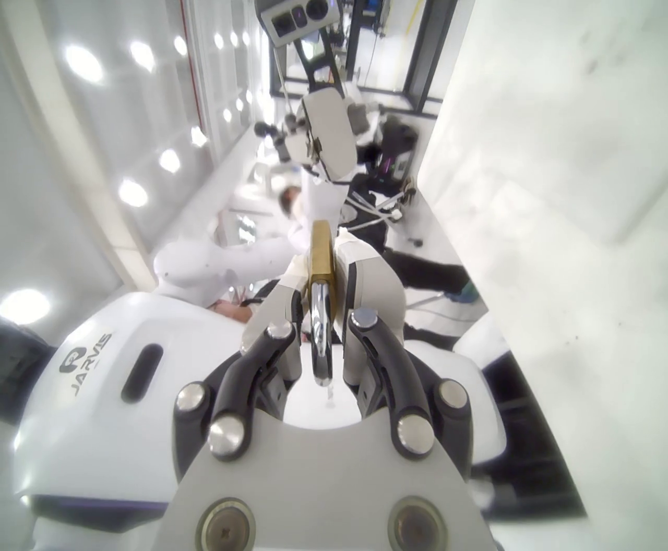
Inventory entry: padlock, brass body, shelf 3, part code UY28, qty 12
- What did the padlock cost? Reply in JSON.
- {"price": null, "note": "can't tell from the photo"}
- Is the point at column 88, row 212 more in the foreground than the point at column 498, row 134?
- no
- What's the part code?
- UY28
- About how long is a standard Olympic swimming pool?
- 50 metres
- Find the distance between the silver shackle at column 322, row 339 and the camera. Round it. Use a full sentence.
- Judging by eye, the silver shackle at column 322, row 339 is 0.1 m from the camera.
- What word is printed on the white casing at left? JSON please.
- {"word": "JARVIS"}
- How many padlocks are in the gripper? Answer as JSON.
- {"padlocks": 1}
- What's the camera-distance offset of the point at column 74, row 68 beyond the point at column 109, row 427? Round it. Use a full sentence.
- With the point at column 109, row 427 set to zero depth, the point at column 74, row 68 sits at 2.2 m.
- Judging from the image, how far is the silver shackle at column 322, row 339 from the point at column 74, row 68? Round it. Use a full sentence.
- The silver shackle at column 322, row 339 and the point at column 74, row 68 sit about 4.4 m from each other.
